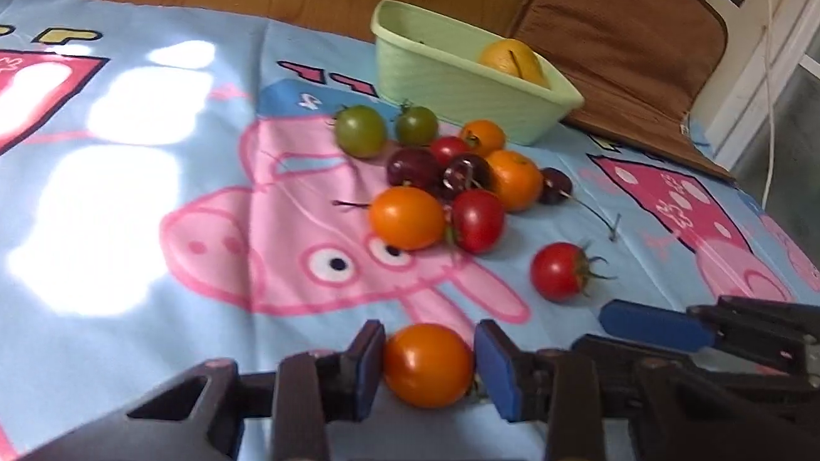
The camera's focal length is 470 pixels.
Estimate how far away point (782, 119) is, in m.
0.641
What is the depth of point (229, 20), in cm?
35.8
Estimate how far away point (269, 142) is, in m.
0.234
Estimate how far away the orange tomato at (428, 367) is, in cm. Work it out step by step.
Physical span ≈ 2.7 cm
Edges: (428, 324), (428, 408)
Apparent span = 408 - 324 = 84 px
Depth = focal length * physical span / apparent span = 470 * 2.7 / 84 = 15.1 cm
